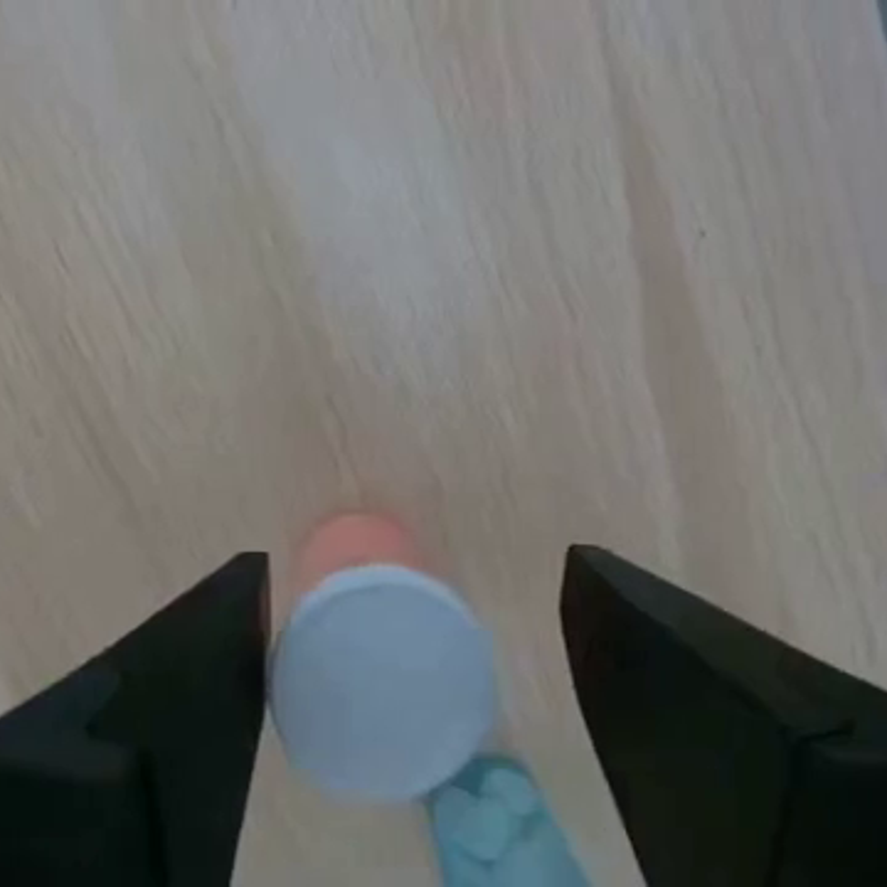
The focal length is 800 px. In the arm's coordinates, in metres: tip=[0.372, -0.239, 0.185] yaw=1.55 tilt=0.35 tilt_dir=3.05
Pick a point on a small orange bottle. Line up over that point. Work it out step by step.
Small orange bottle: at (378, 664)
Where the gripper would land: (419, 584)
Offset right in the picture ≈ -0.006 m
Offset up in the picture ≈ -0.011 m
Picture right, in the arm's axes = (cos(yaw), sin(yaw)) = (cos(1.55), sin(1.55)) = (0.021, 1.000)
Picture up, in the arm's axes = (-sin(yaw), cos(yaw)) = (-1.000, 0.021)
Move = offset right × picture right + offset up × picture up = -0.006 × (0.021, 1.000) + (-0.011) × (-1.000, 0.021) = (0.011, -0.006) m
Target = tip + move = (0.372, -0.239) + (0.011, -0.006) = (0.383, -0.245) m
Length of the move = √(0.011² + (-0.006)²) = 0.013 m
Lined up before moving (within 0.02 m)? 0.013 < 0.02, so yes
